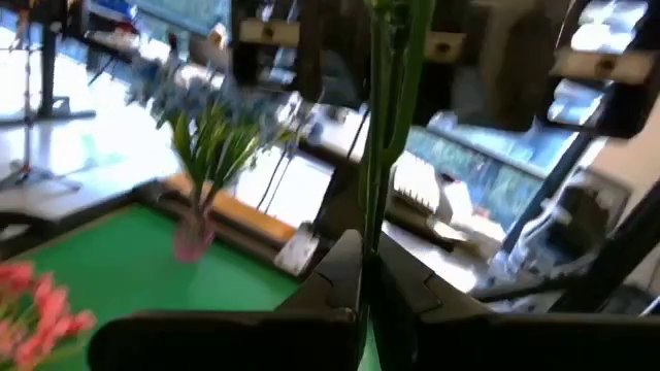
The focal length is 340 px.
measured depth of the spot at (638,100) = 12.9 cm
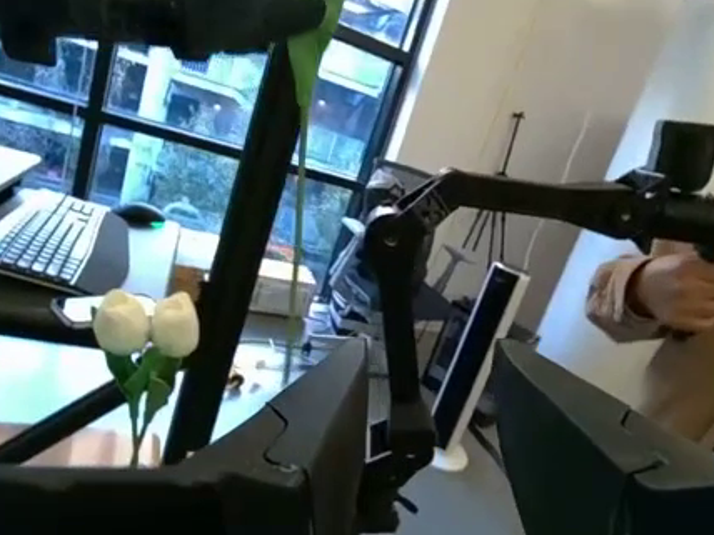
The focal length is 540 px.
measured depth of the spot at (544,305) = 344.5 cm
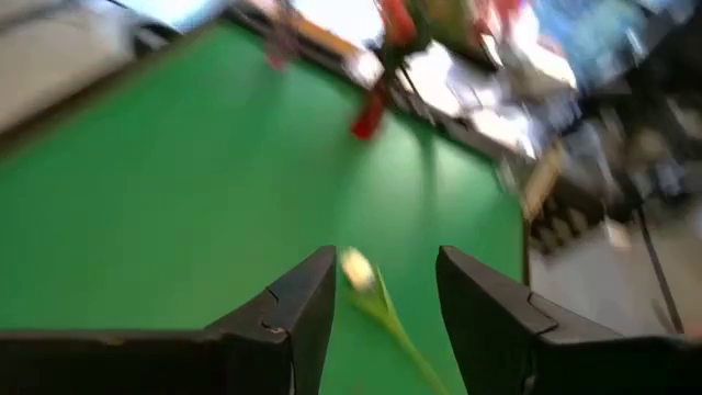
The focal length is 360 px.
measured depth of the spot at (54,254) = 37.6 cm
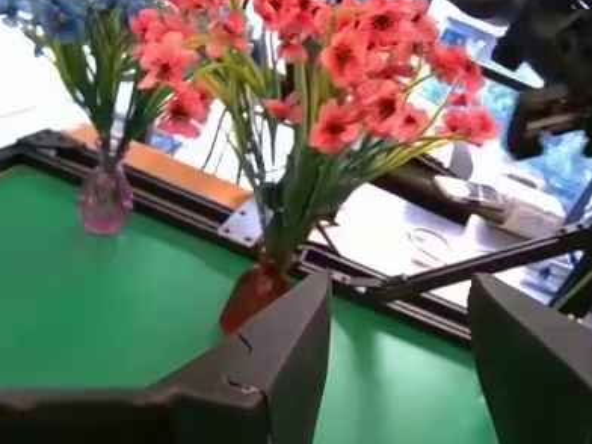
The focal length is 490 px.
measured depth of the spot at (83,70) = 48.8 cm
